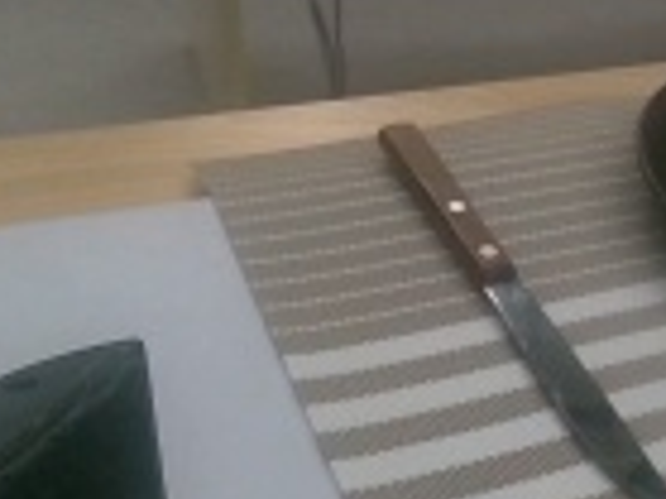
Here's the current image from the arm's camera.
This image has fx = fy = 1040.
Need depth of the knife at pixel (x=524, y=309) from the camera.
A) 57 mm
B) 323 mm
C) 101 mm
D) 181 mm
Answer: B) 323 mm
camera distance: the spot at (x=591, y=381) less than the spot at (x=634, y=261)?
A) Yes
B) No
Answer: A) Yes
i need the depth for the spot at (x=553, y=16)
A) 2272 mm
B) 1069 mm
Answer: A) 2272 mm
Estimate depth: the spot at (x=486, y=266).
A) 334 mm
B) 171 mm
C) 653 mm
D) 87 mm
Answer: A) 334 mm
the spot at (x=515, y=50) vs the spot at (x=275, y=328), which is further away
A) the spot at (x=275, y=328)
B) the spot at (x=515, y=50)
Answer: B) the spot at (x=515, y=50)
